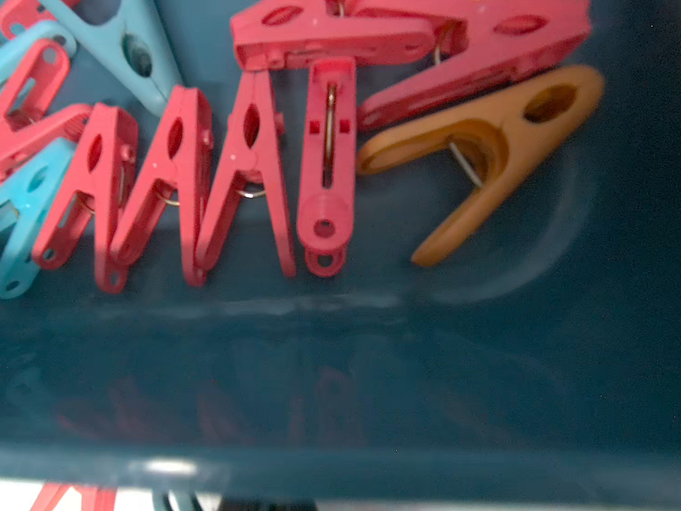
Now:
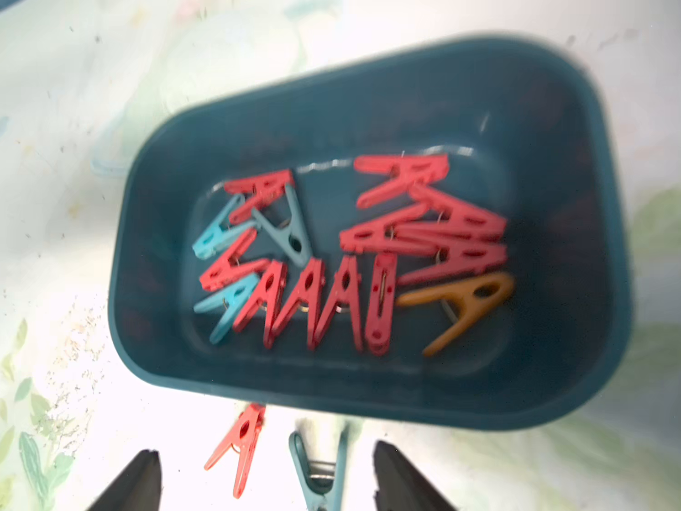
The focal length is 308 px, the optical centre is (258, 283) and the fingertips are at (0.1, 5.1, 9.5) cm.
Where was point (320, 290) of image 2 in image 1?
[201, 157]
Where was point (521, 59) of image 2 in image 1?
out of view
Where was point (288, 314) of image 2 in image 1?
[145, 219]
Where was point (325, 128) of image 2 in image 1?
out of view
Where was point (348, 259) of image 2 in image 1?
[252, 79]
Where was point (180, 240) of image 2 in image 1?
out of view
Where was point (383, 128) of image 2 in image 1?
out of view
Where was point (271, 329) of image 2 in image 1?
[109, 253]
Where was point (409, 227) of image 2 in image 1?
out of view
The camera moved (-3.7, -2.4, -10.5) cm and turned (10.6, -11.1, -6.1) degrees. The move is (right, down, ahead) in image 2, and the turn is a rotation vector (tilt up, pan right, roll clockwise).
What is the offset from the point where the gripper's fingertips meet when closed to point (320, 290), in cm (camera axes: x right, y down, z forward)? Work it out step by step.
In image 1: (201, 157)
Lens distortion: small
Without the rotation = (201, 157) rotated by (-10.6, 11.1, 6.1) degrees = (273, 219)
Shift in y = 219 - 290 = -71 px
Pixels from centre = 219 - 283 = -64 px
Depth = (focal length × move down - pixels from centre × move ahead) / shift = (308 × (-2.4) - (-64) × (-10.5)) / (-71) = (-739.2 - 672) / (-71) = -1411.2 / (-71) = 19.9 cm
Right of the camera = (x - centre x) × depth / focal length = (320 - 258) × 19.9 / 308 = 4.0 cm
Down from the camera = (y - centre y) × depth / focal length = (290 - 283) × 19.9 / 308 = 0.5 cm
From the fingertips = (right, down, depth) - fingertips = (4.0, 0.5, 19.9) - (0.1, 5.1, 9.5) = (3.9, -4.6, 10.4) cm
Between the fingers? no
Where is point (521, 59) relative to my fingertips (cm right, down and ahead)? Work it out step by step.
In image 1: out of view, so can't triangulate
Estimated depth ≈ 13.8 cm
Right of the camera ≈ 11.8 cm
Down from the camera ≈ -9.4 cm
From the fingertips = (right, down, depth) - fingertips = (11.8, -9.4, 13.8) - (0.1, 5.1, 9.5) = (11.7, -14.5, 4.3) cm
Between the fingers? no
